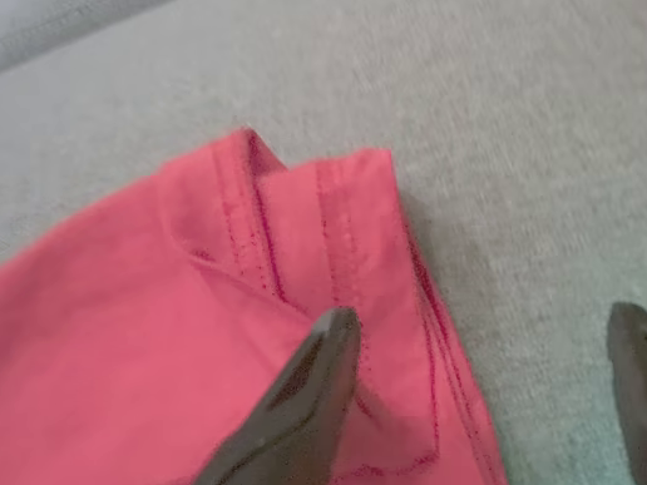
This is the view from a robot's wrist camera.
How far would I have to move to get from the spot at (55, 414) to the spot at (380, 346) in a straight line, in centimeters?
6.7 cm
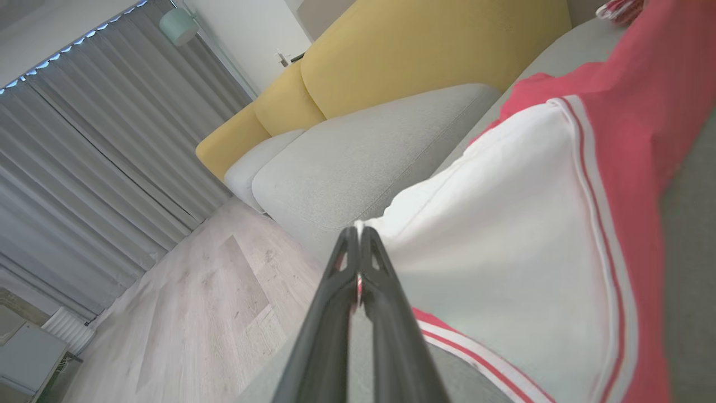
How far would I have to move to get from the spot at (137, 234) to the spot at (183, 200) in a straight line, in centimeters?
57.7 cm
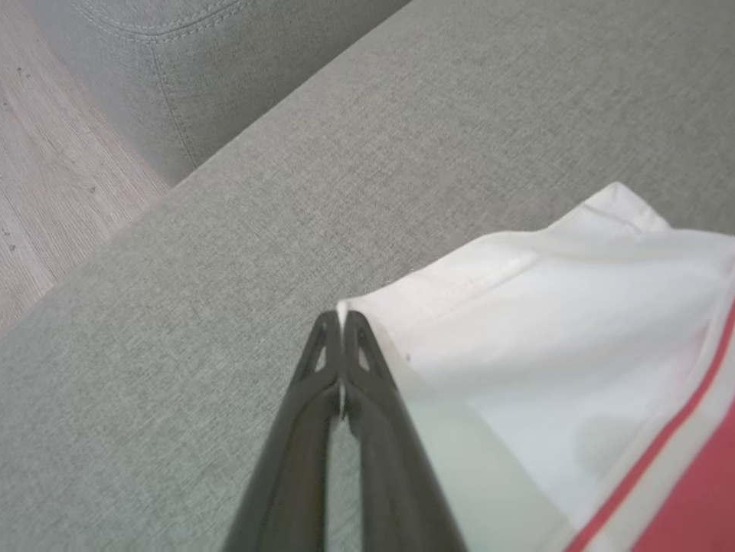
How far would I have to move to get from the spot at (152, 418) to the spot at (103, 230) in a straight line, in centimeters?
56.1 cm
